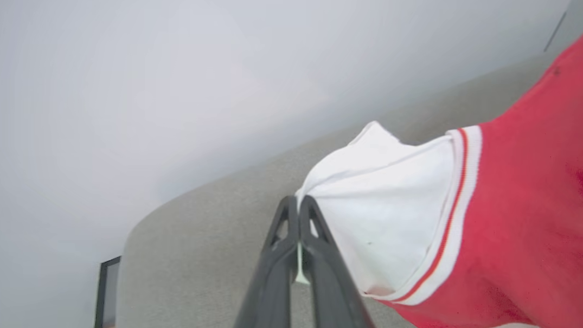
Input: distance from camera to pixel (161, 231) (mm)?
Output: 391 mm.
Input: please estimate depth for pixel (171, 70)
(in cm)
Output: 40.3 cm.
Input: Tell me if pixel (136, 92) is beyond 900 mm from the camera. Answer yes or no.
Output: No.
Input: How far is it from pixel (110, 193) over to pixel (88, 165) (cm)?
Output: 9.3 cm.
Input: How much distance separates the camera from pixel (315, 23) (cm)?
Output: 40.4 cm.
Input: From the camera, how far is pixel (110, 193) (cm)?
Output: 56.0 cm.
